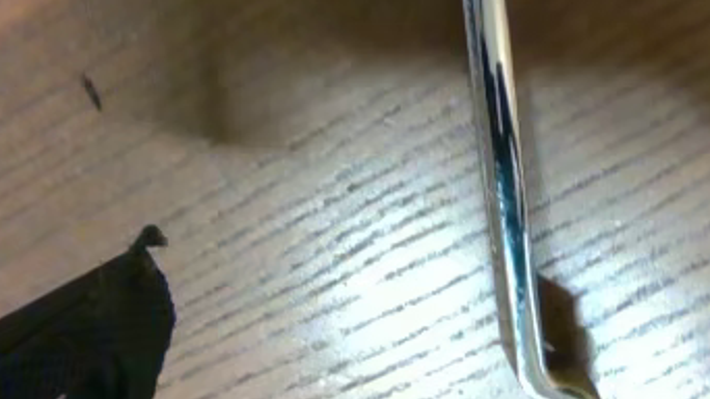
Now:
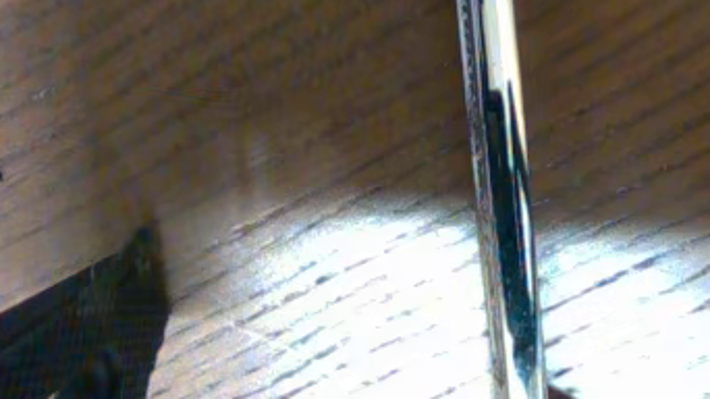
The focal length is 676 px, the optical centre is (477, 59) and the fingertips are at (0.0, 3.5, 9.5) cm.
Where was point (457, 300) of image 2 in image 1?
[462, 202]
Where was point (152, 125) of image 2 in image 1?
[220, 63]
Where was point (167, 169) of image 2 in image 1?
[231, 98]
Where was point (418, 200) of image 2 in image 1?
[430, 118]
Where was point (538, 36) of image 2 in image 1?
out of view
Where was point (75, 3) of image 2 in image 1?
out of view
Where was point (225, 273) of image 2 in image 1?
[276, 182]
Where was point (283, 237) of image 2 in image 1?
[321, 152]
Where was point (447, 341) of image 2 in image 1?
[456, 237]
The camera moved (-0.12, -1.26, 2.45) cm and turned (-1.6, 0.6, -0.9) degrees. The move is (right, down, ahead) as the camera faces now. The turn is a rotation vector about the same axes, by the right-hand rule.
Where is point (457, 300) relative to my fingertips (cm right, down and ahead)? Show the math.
Match in image 1: (462, 202)
Lens distortion: small
With the camera's turn undone = (462, 202) rotated by (1.6, -0.6, 0.9) degrees = (453, 182)
Shift in y = 182 − 300 = -118 px
Pixels from centre = 182 − 59 = 123 px
Depth = (focal length × move down − pixels from centre × move ahead) ÷ shift = (676 × (-1.26) − 123 × 2.45) ÷ (-118) = (-851.76 − 301.35) ÷ (-118) = -1153.11 ÷ (-118) = 9.8 cm
Right of the camera = (x − centre x) × depth ÷ focal length = (457 − 477) × 9.8 ÷ 676 = -0.3 cm
Down from the camera = (y − centre y) × depth ÷ focal length = (300 − 59) × 9.8 ÷ 676 = 3.5 cm
From the fingertips = (right, down, depth) − fingertips = (-0.3, 3.5, 9.8) − (0.0, 3.5, 9.5) = (-0.3, 0.0, 0.3) cm
Would the fingertips close on that exact spot? yes
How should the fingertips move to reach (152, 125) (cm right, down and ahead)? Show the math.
Match in image 1: (220, 63)
Lens distortion: small
With the camera's turn undone = (220, 63) rotated by (1.6, -0.6, 0.9) degrees = (212, 40)
Shift in y = 40 − 125 = -85 px
Pixels from centre = 40 − 59 = -19 px
Depth = (focal length × move down − pixels from centre × move ahead) ÷ shift = (676 × (-1.26) − (-19) × 2.45) ÷ (-85) = (-851.76 − (-46.55)) ÷ (-85) = -805.21 ÷ (-85) = 9.5 cm
Right of the camera = (x − centre x) × depth ÷ focal length = (152 − 477) × 9.5 ÷ 676 = -4.6 cm
Down from the camera = (y − centre y) × depth ÷ focal length = (125 − 59) × 9.5 ÷ 676 = 0.9 cm
From the fingertips = (right, down, depth) − fingertips = (-4.6, 0.9, 9.5) − (0.0, 3.5, 9.5) = (-4.6, -2.6, 0.0) cm
Would the fingertips close on that exact spot? no
